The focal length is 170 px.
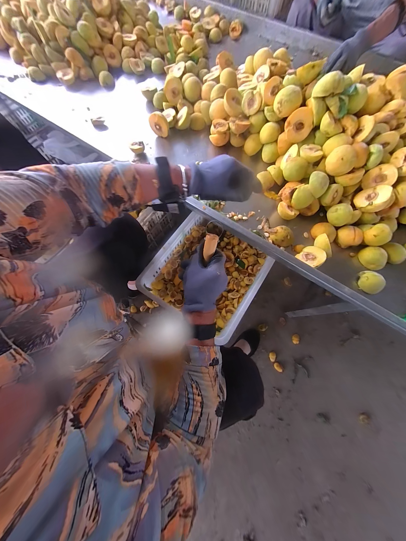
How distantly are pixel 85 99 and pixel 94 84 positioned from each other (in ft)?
0.241

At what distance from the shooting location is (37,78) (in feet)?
2.401

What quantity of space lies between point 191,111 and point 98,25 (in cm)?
60.6

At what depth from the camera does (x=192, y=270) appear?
12.17 inches

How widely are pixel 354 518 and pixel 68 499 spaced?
3.566 ft

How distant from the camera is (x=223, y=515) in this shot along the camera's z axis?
2.273 ft

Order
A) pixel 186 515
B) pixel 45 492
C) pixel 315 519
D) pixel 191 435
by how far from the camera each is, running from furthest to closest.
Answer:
pixel 315 519 → pixel 191 435 → pixel 186 515 → pixel 45 492

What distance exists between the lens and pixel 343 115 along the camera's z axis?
445 millimetres

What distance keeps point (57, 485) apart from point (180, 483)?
14.5 cm

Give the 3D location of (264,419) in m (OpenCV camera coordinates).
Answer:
(0.264, 0.640, 0.739)

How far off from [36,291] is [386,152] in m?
0.813

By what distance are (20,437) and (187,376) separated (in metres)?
0.189

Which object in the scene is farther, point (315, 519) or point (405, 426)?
point (405, 426)

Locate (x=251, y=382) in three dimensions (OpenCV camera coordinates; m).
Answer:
(0.099, 0.231, 0.352)

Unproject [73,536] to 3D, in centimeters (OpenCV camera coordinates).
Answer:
(-8.2, 17.0, 10.9)

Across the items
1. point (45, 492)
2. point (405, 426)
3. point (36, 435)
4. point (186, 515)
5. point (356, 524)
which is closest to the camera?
point (45, 492)

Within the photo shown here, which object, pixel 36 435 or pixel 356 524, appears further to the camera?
pixel 356 524

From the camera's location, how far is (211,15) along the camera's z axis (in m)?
0.895

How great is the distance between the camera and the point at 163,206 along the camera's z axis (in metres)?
0.366

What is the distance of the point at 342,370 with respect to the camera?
753 mm

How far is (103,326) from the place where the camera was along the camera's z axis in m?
0.246

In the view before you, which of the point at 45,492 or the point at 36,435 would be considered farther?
the point at 36,435

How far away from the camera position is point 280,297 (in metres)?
0.877
